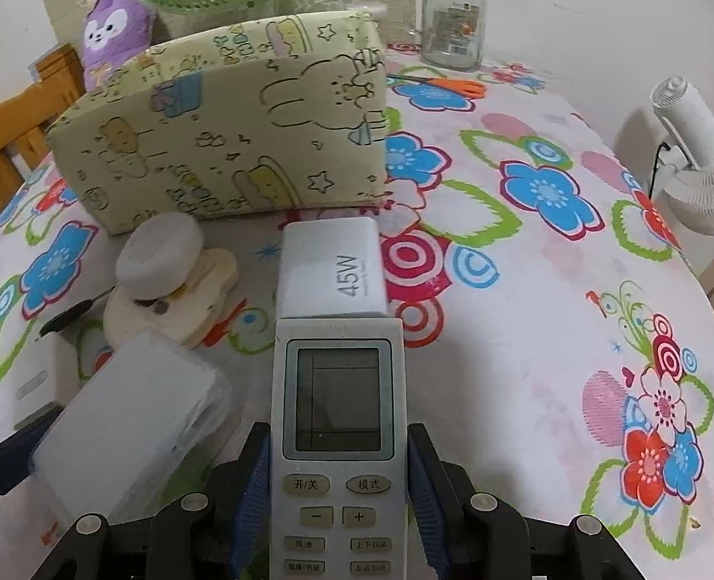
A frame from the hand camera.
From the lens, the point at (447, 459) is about 12.8 cm away.
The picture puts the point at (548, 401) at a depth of 14.0 cm.
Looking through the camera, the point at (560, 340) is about 15.8 cm away.
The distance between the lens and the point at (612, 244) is 19.9 cm.
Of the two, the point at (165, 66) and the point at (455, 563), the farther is the point at (165, 66).
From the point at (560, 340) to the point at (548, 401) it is 3.4 cm.
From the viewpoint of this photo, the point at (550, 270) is 18.5 cm away.
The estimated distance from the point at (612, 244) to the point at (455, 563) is 22.7 cm.
